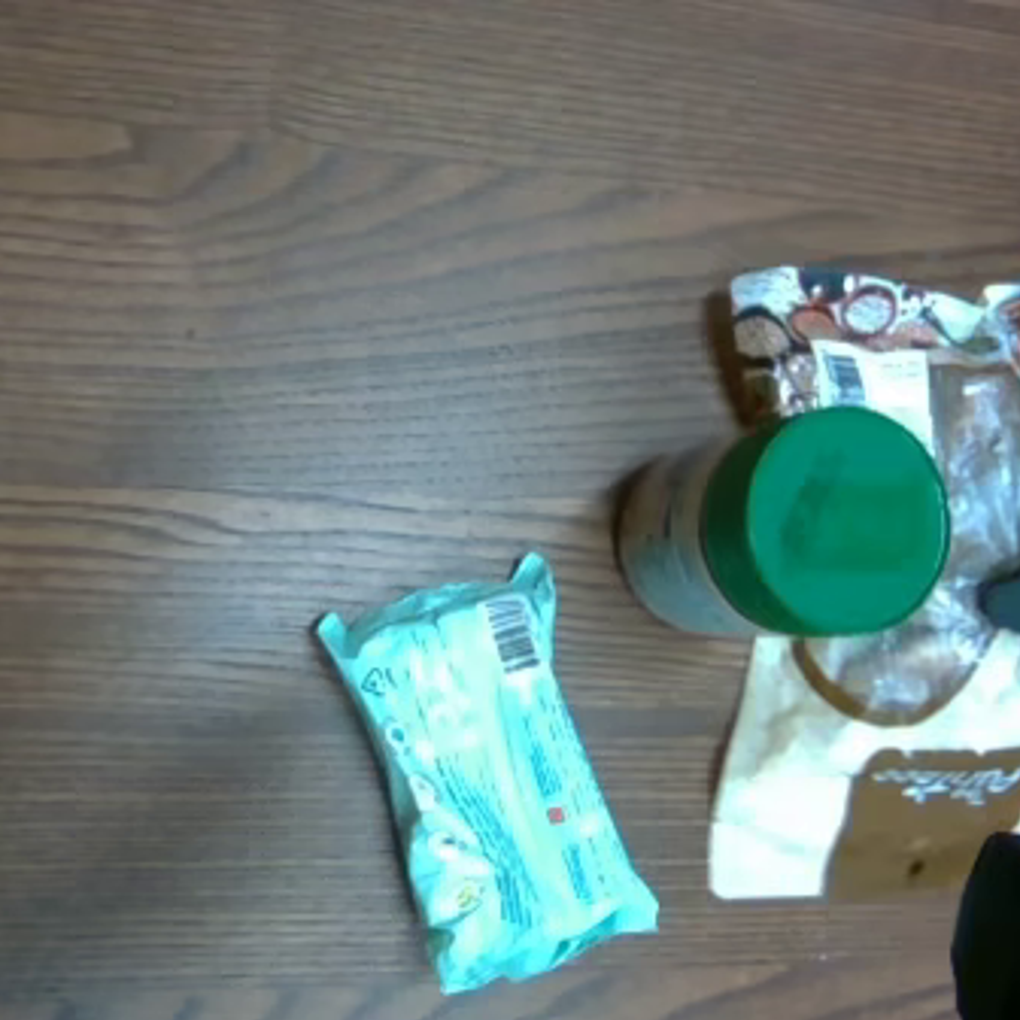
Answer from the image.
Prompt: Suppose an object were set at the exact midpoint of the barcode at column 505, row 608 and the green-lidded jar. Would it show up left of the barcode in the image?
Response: No

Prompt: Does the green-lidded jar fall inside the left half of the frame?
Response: No

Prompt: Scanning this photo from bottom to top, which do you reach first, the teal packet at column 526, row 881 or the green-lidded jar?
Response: The teal packet

